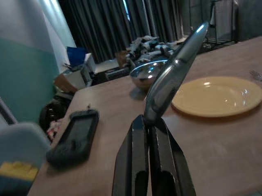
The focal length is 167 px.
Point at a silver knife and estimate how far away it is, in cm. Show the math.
Location: (174, 73)
Edges: (163, 65), (184, 77)
Size in the image = sqrt((184 - 163)^2 + (77 - 65)^2) = 24 px
Real size: about 1.3 cm
Distance from the camera = focal length * real size / size in the image = 167 * 1.3 / 24 = 9.0 cm
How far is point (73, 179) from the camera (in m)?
0.32
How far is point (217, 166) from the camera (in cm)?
25.9
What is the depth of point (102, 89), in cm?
74.5
